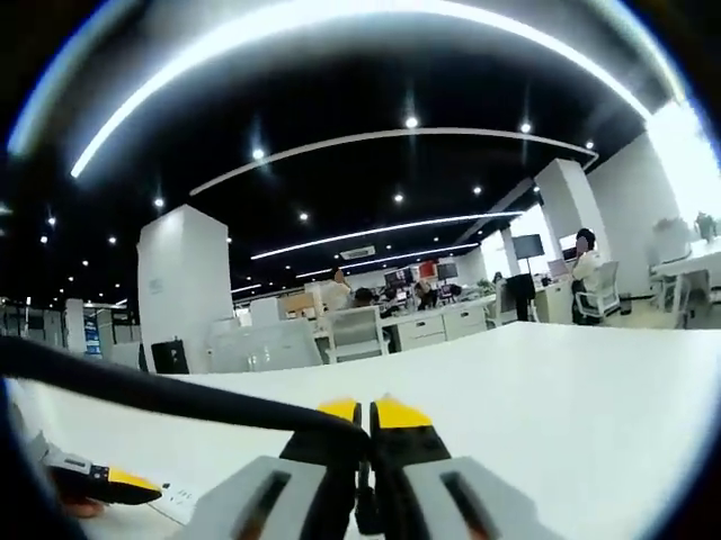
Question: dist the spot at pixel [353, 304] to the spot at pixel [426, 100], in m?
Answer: 2.611 m

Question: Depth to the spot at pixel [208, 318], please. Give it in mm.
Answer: 2408 mm

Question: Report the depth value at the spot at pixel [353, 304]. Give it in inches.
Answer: 121.1 in

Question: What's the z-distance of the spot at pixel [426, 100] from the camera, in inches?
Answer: 73.3 in

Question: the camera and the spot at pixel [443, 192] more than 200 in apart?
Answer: no

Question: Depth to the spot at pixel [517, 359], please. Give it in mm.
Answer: 358 mm

